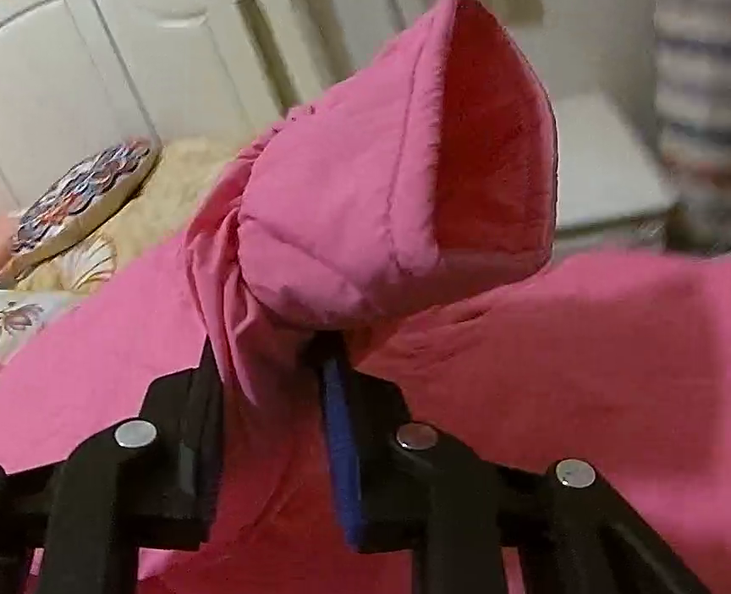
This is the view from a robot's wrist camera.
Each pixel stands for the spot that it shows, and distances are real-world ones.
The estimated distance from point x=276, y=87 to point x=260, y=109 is 2.3in.
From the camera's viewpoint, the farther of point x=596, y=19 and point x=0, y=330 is point x=596, y=19.
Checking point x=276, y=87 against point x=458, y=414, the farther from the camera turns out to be point x=276, y=87.
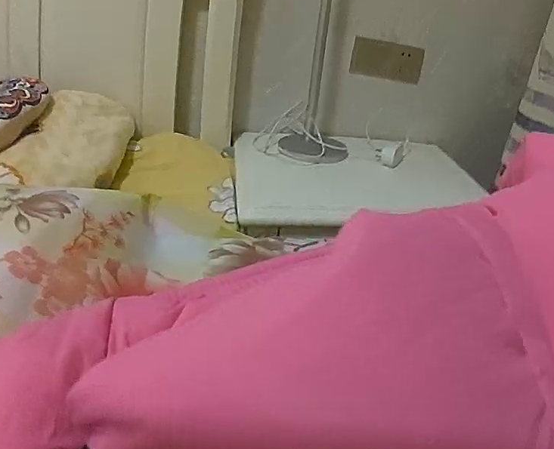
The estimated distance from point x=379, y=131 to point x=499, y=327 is 42.4in.
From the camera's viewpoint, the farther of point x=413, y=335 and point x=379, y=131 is point x=379, y=131.
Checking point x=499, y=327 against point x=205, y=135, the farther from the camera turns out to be point x=205, y=135.
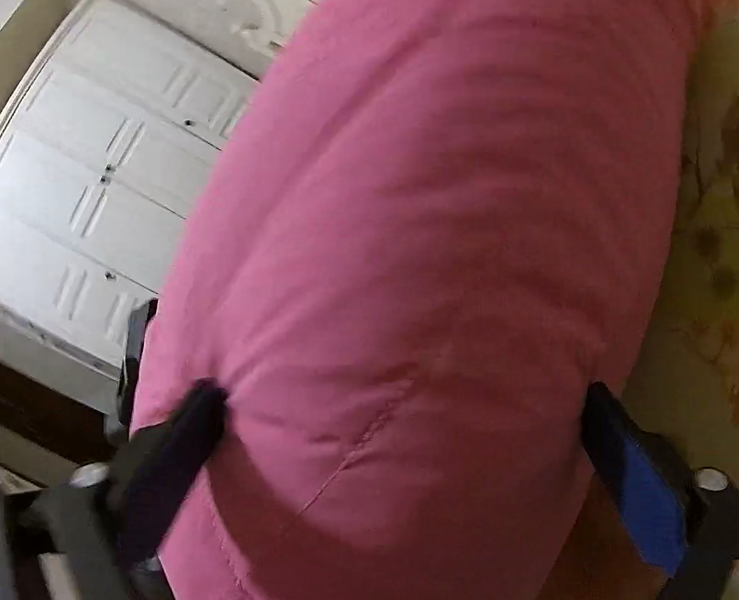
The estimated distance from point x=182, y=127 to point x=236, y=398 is 88.6in.
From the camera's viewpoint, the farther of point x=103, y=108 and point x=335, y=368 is point x=103, y=108.
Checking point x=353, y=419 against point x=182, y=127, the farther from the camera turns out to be point x=182, y=127.
